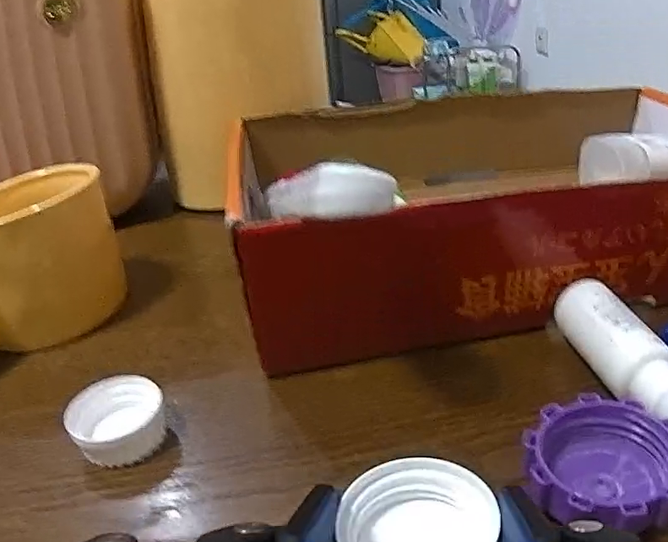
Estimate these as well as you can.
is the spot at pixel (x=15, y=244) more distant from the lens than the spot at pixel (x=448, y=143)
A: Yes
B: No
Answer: B
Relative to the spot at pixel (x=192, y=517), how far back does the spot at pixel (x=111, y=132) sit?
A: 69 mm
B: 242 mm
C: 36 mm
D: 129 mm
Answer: B
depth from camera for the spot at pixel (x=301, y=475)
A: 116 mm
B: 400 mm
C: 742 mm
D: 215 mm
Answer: D
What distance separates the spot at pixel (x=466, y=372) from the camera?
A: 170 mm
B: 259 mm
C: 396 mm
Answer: B
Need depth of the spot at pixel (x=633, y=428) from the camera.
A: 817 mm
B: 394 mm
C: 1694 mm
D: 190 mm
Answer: D
